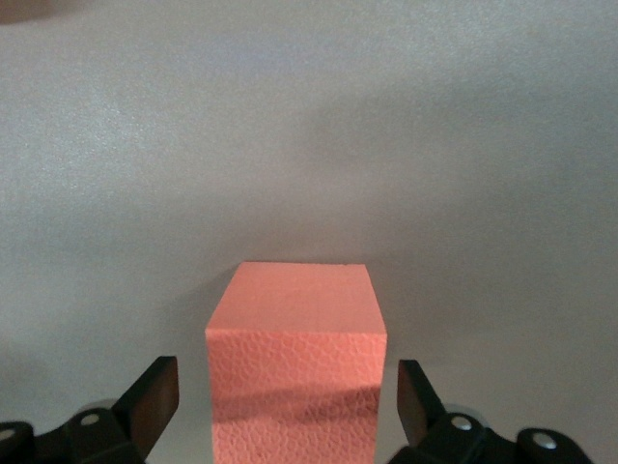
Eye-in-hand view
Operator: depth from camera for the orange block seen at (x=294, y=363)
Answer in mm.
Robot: about 124 mm
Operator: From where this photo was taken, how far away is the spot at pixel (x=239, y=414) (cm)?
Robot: about 13 cm
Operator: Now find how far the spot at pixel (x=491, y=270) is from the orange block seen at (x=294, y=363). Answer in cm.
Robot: about 11 cm
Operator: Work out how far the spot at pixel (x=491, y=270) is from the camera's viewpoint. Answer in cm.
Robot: about 18 cm
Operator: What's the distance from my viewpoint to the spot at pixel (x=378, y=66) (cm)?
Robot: about 15 cm
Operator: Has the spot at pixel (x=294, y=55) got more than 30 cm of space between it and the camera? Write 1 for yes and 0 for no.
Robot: 0
